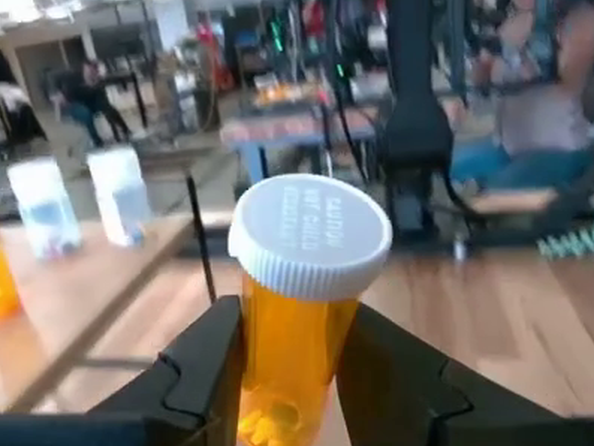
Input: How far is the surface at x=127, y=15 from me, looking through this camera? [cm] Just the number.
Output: 457.8
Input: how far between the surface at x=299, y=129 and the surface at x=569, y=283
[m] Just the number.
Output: 1.259
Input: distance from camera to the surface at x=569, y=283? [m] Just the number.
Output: 0.492
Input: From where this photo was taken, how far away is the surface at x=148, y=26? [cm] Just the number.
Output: 461.3
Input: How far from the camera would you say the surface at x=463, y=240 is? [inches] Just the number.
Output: 22.3
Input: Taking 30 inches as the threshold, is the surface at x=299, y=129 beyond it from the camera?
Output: yes
